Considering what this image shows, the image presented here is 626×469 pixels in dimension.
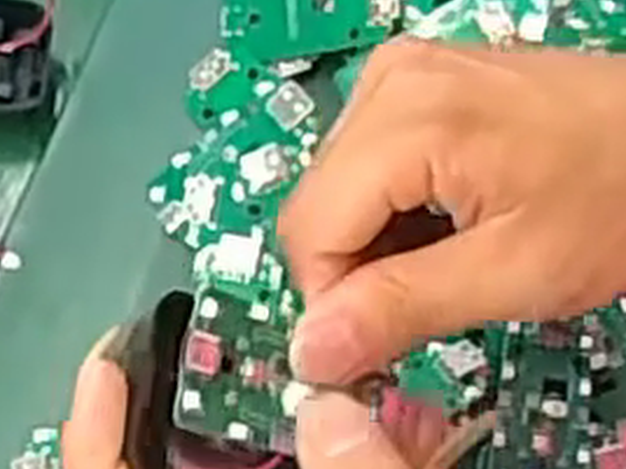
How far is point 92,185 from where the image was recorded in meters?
0.477

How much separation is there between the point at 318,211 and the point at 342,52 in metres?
0.171

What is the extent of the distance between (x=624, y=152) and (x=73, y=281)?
21.6 cm

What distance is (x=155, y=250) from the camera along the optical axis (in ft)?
1.528

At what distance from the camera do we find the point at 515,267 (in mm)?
311

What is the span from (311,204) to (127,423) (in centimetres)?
6.5

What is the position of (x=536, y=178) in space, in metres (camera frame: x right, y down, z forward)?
(0.050, -0.013, 0.307)

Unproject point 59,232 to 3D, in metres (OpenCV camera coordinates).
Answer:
(-0.085, -0.001, 0.472)

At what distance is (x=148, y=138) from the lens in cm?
48.3

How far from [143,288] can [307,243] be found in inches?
5.94

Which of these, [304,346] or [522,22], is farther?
[522,22]

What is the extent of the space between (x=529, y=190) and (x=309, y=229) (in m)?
0.052

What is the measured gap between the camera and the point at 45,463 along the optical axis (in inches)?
17.47

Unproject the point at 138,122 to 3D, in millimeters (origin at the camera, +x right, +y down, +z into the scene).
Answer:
(-61, -40, 487)

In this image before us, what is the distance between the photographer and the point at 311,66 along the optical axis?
0.482 m

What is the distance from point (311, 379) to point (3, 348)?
0.563 ft

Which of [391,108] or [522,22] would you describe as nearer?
[391,108]

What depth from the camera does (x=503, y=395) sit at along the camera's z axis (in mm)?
425

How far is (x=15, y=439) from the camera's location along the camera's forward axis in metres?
0.446

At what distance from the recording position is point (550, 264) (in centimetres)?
31.1
